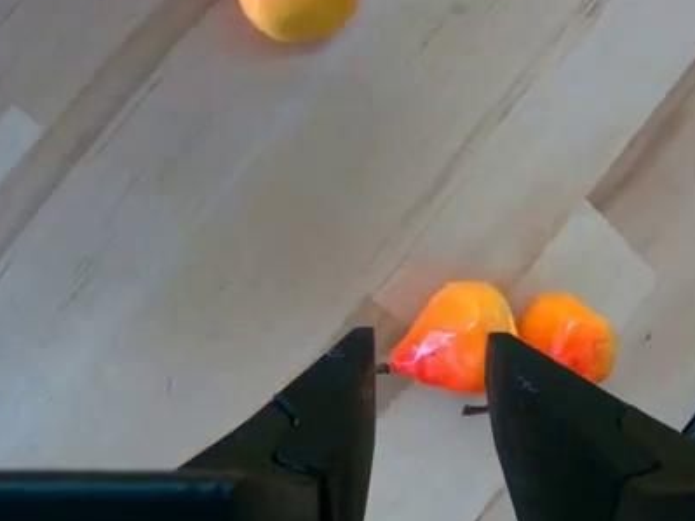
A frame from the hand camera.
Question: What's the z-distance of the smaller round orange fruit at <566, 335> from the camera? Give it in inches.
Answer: around 6.3 inches

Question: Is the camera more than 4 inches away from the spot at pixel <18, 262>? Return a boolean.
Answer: true

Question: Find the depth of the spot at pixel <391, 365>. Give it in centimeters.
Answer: around 16.7 centimeters

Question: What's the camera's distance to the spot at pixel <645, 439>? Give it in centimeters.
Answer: around 6.2 centimeters

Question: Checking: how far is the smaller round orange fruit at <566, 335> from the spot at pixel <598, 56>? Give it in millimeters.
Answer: around 89 millimeters

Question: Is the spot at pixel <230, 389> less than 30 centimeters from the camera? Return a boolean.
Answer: true

